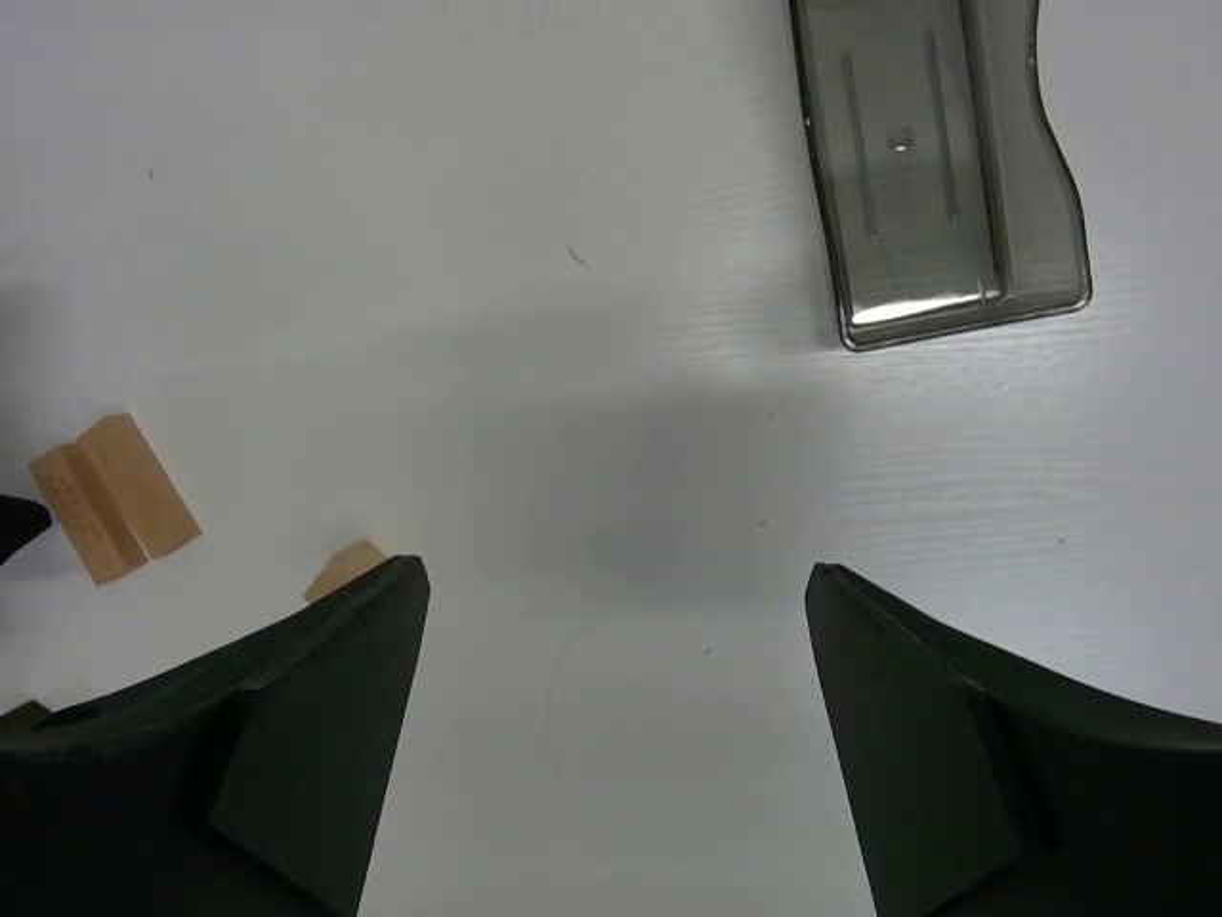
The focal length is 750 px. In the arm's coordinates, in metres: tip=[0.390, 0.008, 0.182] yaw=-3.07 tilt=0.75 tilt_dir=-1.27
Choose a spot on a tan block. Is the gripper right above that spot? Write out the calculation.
Tan block: at (117, 447)
Spot straight below the gripper: (707, 462)
Offset right in the picture ≈ -0.301 m
Offset up in the picture ≈ 0.004 m
Picture right, in the arm's axes = (cos(yaw), sin(yaw)) = (cos(-3.07), sin(-3.07)) = (-0.997, -0.072)
Picture up, in the arm's axes = (-sin(yaw), cos(yaw)) = (0.072, -0.997)
Move = offset right × picture right + offset up × picture up = -0.301 × (-0.997, -0.072) + 0.004 × (0.072, -0.997) = (0.300, 0.018) m
New position = tip + move = (0.390, 0.008) + (0.300, 0.018) = (0.690, 0.026) m
Length of the move = √(0.300² + 0.018²) = 0.301 m
Lined up (within 0.02 m)? 0.301 ≥ 0.02, so no
